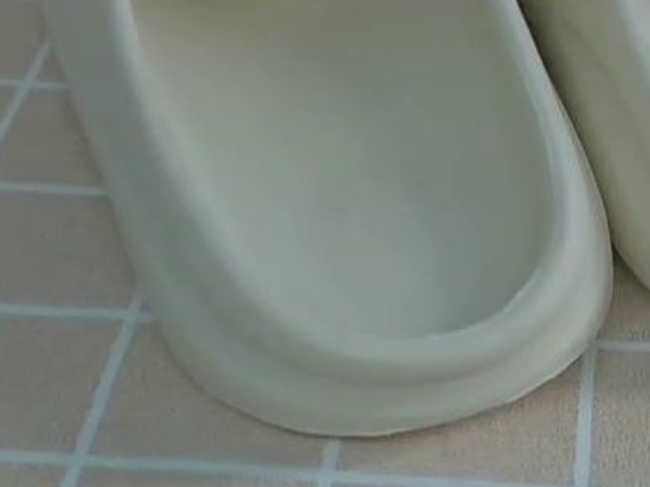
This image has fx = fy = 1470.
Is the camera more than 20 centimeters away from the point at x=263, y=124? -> yes
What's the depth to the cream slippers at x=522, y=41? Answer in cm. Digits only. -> 30.7
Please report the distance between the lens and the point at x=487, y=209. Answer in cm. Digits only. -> 29.2
